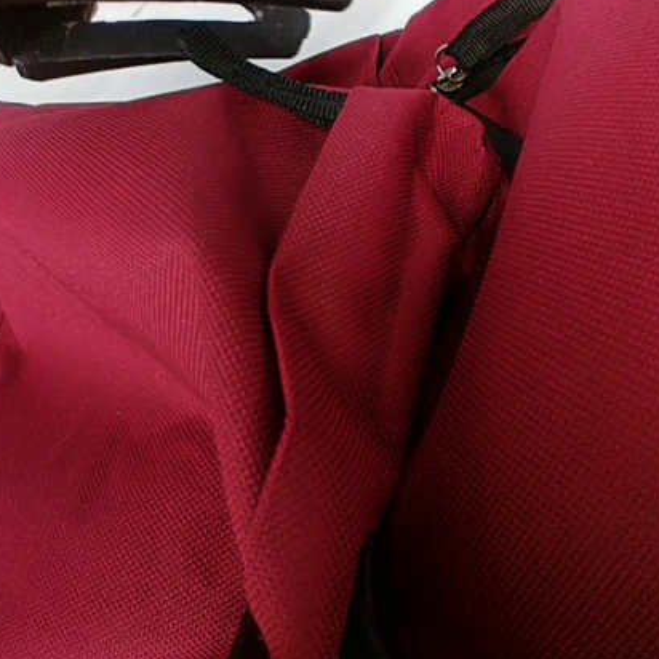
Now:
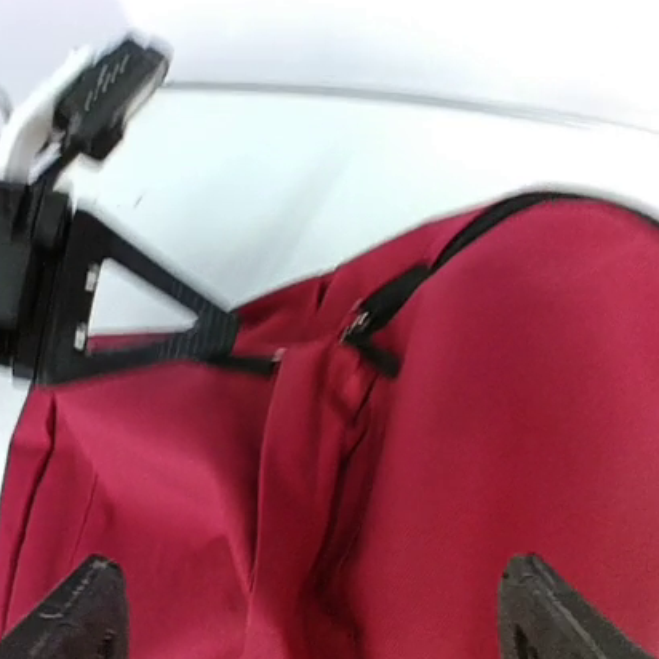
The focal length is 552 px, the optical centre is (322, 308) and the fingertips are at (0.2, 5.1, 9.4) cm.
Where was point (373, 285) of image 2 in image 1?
[468, 18]
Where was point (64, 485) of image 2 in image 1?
out of view
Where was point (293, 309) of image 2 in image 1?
[340, 76]
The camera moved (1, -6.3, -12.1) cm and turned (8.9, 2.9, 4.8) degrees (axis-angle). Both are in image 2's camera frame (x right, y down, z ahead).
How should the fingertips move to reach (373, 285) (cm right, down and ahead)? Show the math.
Match in image 1: (468, 18)
Lens distortion: too large to triangulate
Depth by eye ≈ 30.0 cm
Right of the camera = (x - centre x) · depth / focal length = (373 - 322) · 30.0 / 552 = 2.8 cm
Down from the camera = (y - centre y) · depth / focal length = (285 - 308) · 30.0 / 552 = -1.2 cm
From the fingertips = (right, down, depth) - fingertips = (2.8, -1.2, 30.0) - (0.2, 5.1, 9.4) = (2.6, -6.3, 20.6) cm
Between the fingers? no
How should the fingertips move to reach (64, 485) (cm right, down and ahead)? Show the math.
Match in image 1: out of view, so can't triangulate
Depth by eye ≈ 29.8 cm
Right of the camera ≈ -15.6 cm
Down from the camera ≈ 10.7 cm
From the fingertips = (right, down, depth) - fingertips = (-15.6, 10.7, 29.8) - (0.2, 5.1, 9.4) = (-15.8, 5.6, 20.4) cm
Between the fingers? no
